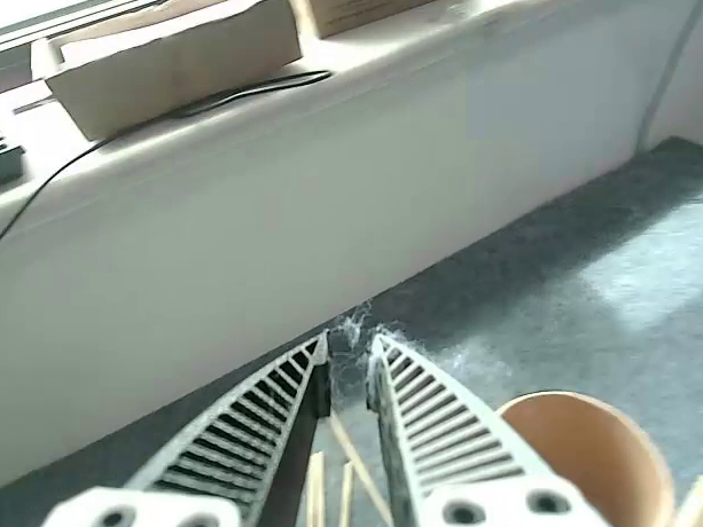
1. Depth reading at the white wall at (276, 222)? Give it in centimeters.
47.1
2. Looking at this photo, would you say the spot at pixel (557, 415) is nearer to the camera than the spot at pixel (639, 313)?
yes
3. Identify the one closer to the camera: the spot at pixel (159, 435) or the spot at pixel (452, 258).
spot at pixel (159, 435)
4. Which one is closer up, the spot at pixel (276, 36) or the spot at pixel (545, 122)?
spot at pixel (276, 36)
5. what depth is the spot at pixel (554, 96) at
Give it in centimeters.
55.9
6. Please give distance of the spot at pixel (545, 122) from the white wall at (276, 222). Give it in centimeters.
32.2
